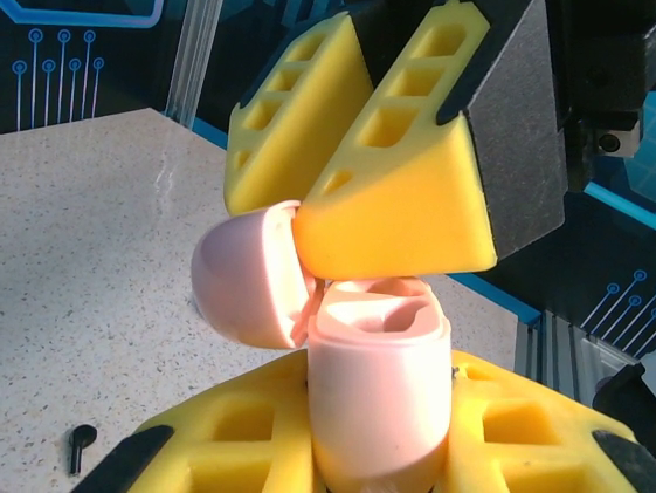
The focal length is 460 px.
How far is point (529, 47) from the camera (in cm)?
8.8
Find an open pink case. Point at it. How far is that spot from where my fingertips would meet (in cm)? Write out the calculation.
Where the fingertips would meet: at (380, 378), depth ≈ 9.3 cm
Open pink case: at (377, 358), depth ≈ 5.9 cm
Forward = object depth - fingertip depth = 5.9 - 9.3 = -3.4 cm
Right of the fingertips ≈ -0.1 cm
Down from the fingertips ≈ -1.5 cm
Distance = sqrt(forward^2 + right^2 + down^2) = sqrt((-3.4)^2 + (-0.1)^2 + (-1.5)^2) = 3.7 cm
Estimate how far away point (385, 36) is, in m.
0.135
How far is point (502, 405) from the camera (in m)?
0.071
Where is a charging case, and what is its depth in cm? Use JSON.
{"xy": [380, 401], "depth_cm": 5.9}
